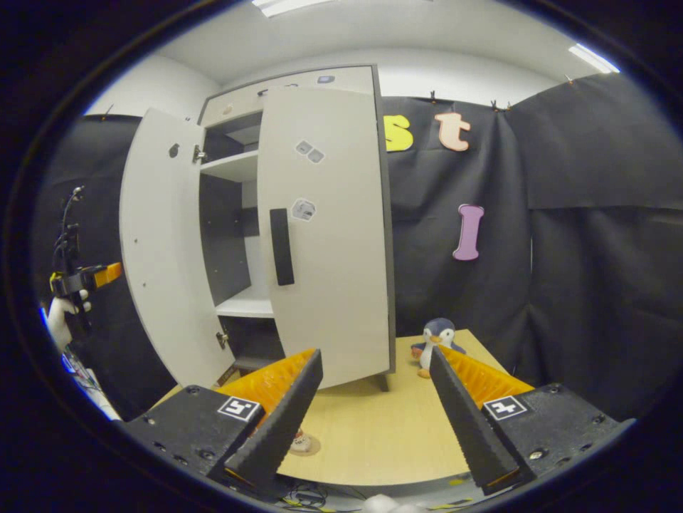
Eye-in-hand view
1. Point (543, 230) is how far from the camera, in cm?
70.4 centimeters.
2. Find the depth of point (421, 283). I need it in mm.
995 millimeters.
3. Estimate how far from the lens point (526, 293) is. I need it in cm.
84.6 centimeters.
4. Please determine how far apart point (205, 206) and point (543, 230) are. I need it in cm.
130.6 centimeters.
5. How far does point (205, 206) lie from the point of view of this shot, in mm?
571 millimeters.
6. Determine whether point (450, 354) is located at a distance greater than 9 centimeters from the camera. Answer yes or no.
Yes.
